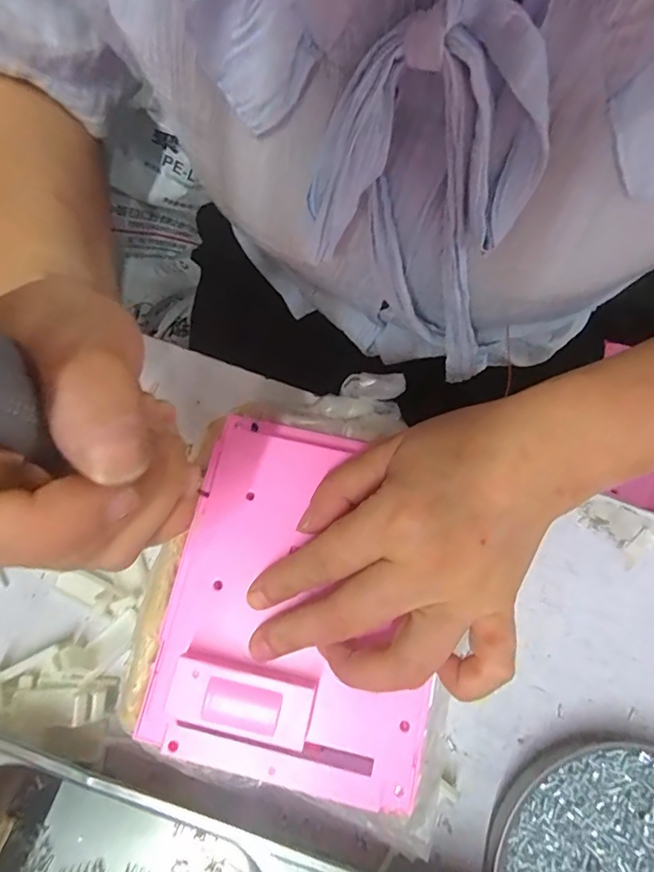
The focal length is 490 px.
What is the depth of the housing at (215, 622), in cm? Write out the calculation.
Edges: (335, 435), (262, 782)
Real span ≈ 17.0 cm
Span in the image = √((335 − 262)² + (782 − 435)²) = 355 px
Depth = focal length × real span / span in the image = 490 × 17.0 / 355 = 23.5 cm
